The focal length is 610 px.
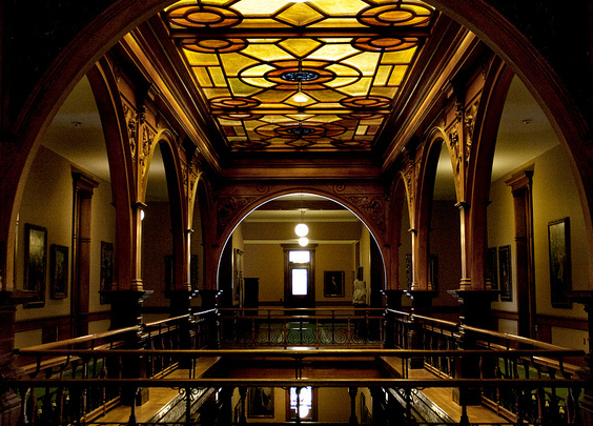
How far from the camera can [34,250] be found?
1043cm

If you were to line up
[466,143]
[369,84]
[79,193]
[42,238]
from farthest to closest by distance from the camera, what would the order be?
[79,193] → [42,238] → [369,84] → [466,143]

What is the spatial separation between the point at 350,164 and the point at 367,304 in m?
7.48

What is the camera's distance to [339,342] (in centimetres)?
1408

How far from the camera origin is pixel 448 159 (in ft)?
40.7

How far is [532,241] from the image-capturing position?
39.1ft

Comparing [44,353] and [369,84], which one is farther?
[369,84]

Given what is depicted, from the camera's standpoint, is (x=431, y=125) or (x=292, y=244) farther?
(x=292, y=244)

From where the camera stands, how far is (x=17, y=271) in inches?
392

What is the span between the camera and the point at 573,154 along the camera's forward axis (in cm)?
397

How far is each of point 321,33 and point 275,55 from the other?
0.98 metres

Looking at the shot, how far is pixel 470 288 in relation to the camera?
7.03 meters

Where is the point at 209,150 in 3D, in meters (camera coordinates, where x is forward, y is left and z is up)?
(11.91, 1.71, 1.22)

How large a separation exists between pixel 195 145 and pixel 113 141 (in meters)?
3.82

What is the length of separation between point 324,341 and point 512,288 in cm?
454

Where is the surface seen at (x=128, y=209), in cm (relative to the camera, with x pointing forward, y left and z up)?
(707, 195, 4)

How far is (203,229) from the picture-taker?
13.9m

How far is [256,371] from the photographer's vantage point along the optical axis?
42.3ft

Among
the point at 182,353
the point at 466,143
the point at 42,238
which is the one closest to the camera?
the point at 182,353

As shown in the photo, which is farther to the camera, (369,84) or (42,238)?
(42,238)

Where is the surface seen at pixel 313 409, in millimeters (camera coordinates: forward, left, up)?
(17311, -494, -5596)

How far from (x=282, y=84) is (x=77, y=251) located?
6.64 metres

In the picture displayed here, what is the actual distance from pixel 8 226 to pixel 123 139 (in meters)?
3.16
